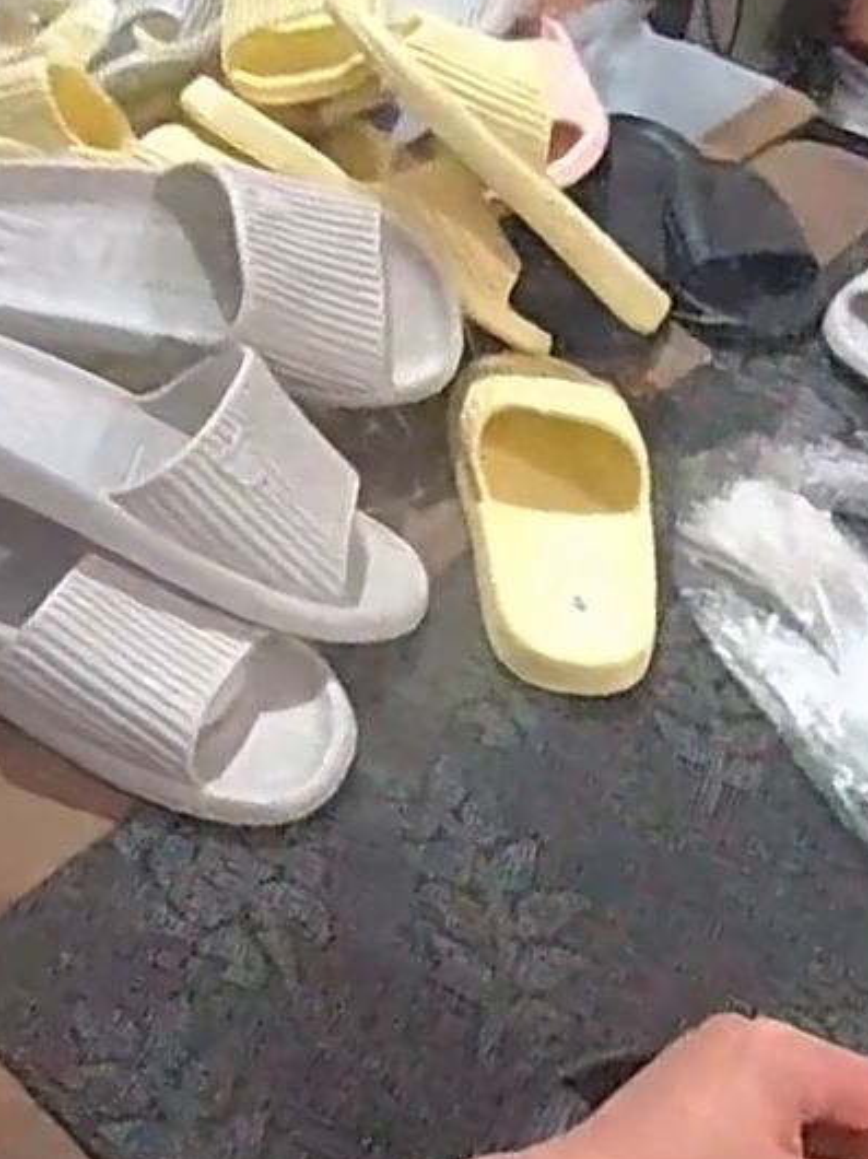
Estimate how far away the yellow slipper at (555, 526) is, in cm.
72.6
